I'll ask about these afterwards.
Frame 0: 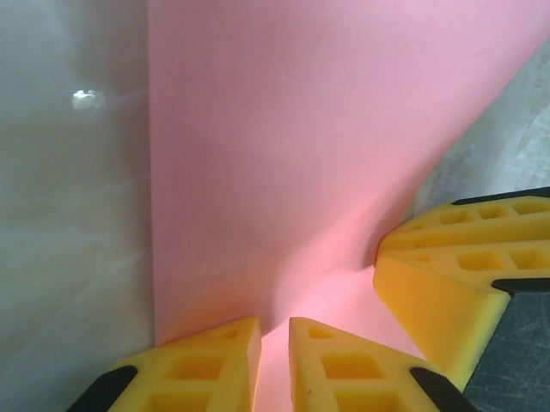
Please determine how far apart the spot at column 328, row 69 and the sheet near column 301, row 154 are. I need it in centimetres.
That's roughly 2.2 cm.
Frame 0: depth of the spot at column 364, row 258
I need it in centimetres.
The depth is 12.2 cm.
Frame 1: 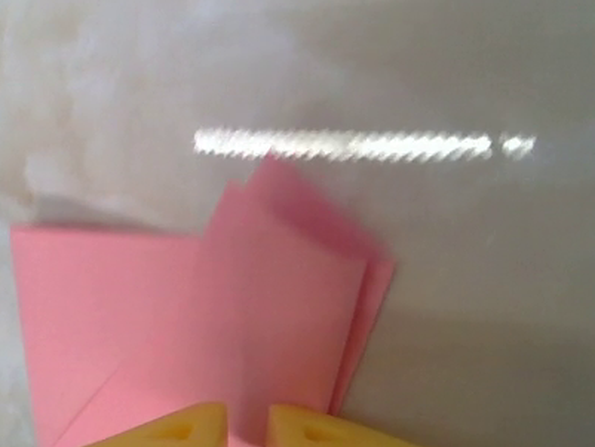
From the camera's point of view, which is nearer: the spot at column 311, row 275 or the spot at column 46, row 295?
The spot at column 311, row 275 is closer to the camera.
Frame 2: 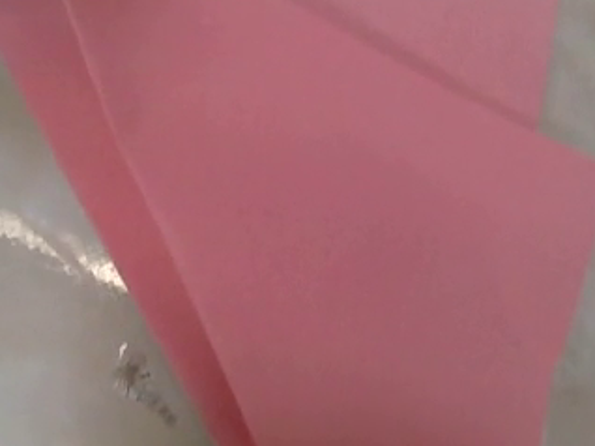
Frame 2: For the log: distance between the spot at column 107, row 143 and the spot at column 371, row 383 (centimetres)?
approx 5.6 cm
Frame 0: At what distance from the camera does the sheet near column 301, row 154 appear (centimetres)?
The depth is 8.6 cm.
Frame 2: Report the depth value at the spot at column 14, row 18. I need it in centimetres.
Somewhere near 11.9 cm.
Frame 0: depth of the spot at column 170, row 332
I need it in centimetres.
Looks like 7.6 cm.
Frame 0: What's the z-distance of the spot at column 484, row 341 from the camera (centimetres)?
I'd estimate 8.1 cm.
